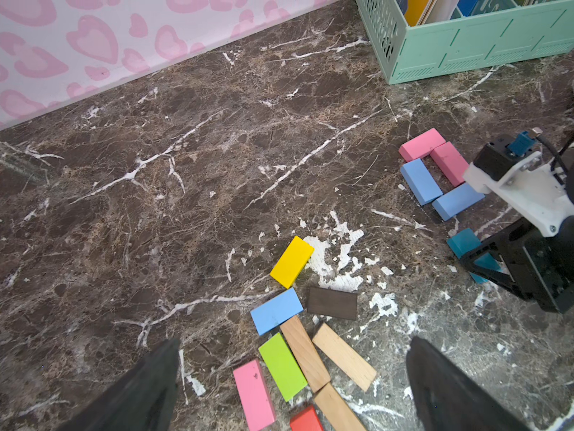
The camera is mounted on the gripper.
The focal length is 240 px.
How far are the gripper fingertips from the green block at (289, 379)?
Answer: 21.2 cm
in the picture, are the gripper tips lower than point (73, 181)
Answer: yes
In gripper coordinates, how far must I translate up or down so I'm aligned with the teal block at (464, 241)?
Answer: down: 8.3 cm
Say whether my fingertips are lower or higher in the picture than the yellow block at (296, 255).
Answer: lower
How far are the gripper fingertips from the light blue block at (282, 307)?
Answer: 20.8 cm
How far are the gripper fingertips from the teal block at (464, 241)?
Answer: 31.2 cm
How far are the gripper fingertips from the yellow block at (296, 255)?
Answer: 22.2 cm
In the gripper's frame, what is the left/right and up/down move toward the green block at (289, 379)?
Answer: left: 0.4 cm, down: 18.7 cm
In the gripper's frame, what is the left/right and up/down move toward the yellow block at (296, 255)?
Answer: right: 0.5 cm, down: 10.0 cm
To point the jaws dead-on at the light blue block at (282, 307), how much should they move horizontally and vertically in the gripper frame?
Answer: left: 1.3 cm, down: 14.0 cm
